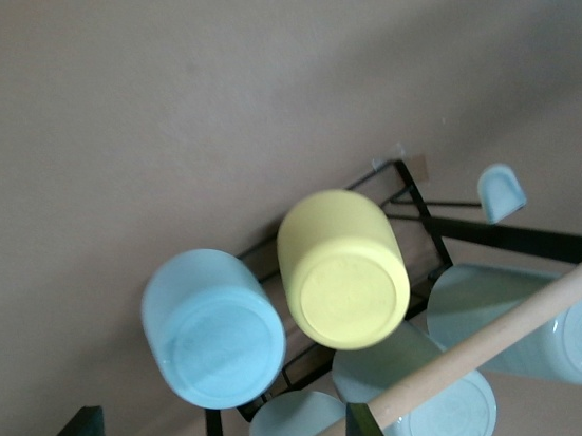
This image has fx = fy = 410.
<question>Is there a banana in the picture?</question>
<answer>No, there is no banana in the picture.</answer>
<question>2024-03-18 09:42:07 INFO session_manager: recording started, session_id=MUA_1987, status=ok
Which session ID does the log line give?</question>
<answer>MUA_1987</answer>
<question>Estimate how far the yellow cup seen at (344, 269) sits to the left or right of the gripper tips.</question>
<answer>right: 5.3 centimeters</answer>
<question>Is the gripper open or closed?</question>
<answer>The gripper appears to be open, with its dark tips apart at the bottom edge.</answer>
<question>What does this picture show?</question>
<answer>It shows several pastel cups on a black wire rack against a plain beige-grey surface, with a light wooden rod crossing the lower right.</answer>
